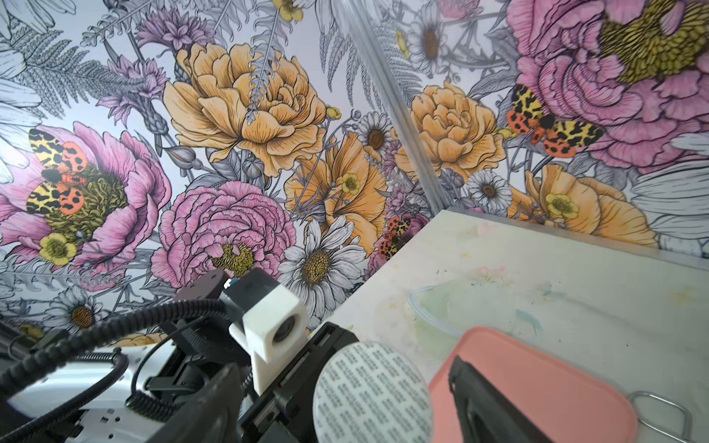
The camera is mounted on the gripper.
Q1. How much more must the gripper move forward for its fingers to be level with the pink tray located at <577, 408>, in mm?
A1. 135

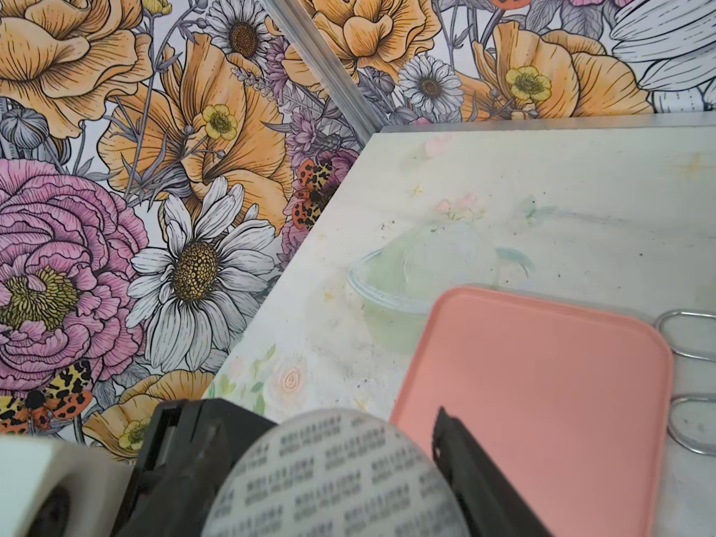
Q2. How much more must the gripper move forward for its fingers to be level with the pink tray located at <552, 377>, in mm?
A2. 191

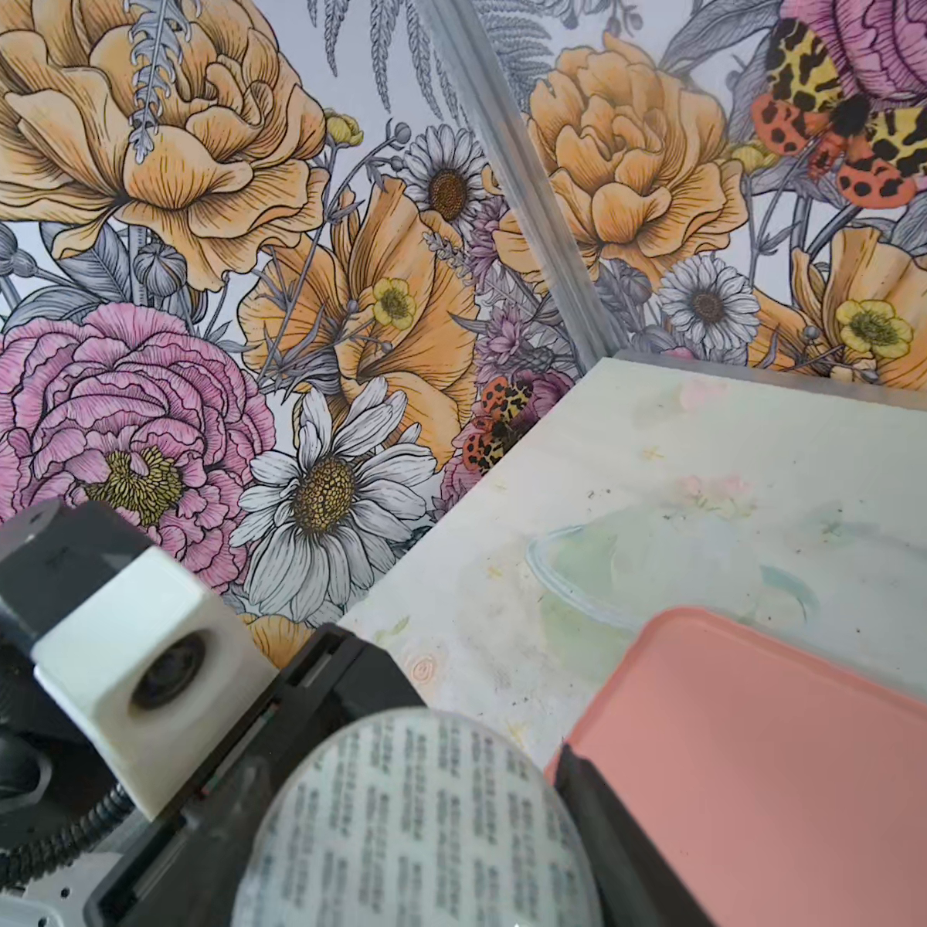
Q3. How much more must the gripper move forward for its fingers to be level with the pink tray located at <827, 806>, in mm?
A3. 140

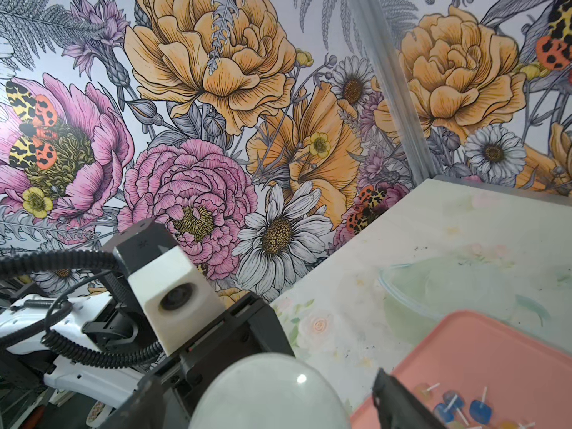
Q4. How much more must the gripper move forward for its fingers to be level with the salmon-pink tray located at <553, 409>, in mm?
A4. 122

